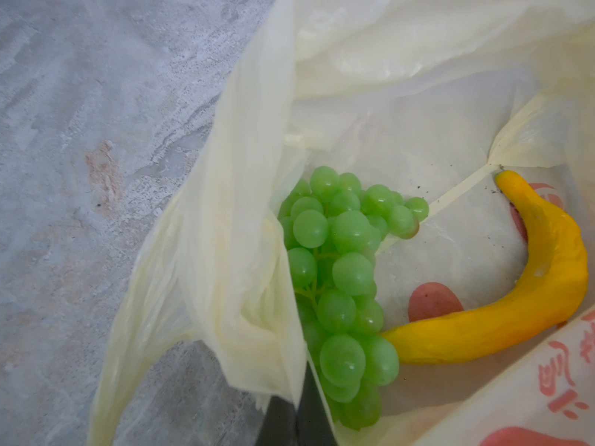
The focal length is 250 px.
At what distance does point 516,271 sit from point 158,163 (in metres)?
0.286

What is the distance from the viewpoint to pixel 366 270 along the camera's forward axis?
109mm

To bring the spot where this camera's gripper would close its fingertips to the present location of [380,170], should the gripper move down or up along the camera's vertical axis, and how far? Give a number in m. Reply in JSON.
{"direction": "up", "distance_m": 0.092}

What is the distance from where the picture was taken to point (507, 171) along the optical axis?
220mm

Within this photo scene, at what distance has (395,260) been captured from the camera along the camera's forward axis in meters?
0.185

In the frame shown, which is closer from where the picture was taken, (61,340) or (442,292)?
(61,340)

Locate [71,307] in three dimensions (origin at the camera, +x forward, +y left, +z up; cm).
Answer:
(14.9, 13.4, -4.7)

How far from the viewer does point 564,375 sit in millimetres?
110

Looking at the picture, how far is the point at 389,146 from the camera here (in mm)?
220

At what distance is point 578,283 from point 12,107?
41.7 cm

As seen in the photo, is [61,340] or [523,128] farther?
[523,128]

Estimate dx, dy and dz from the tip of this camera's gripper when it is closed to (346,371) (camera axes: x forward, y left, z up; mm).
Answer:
(1, -17, -2)

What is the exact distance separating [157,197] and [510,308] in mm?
245

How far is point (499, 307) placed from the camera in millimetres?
157

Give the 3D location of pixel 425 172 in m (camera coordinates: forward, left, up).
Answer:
(0.215, -0.111, 0.041)

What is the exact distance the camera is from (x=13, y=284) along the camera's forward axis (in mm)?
149

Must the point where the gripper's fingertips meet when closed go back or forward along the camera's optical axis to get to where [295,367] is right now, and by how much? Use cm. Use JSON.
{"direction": "back", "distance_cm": 2.0}

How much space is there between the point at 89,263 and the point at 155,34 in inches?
7.89

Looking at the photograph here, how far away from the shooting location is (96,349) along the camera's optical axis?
143 mm

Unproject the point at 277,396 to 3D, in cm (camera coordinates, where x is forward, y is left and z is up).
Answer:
(7.3, 0.6, -4.7)

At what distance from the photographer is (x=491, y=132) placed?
0.240m

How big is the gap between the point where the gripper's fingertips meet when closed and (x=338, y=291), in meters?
0.034

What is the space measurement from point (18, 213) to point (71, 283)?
60 mm

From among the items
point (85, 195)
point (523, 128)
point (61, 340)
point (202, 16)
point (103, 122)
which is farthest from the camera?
point (202, 16)

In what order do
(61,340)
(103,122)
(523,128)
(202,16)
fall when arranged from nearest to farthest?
(61,340)
(103,122)
(523,128)
(202,16)

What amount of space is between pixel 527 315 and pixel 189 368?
0.208 m

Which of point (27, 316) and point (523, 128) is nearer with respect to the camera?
point (27, 316)
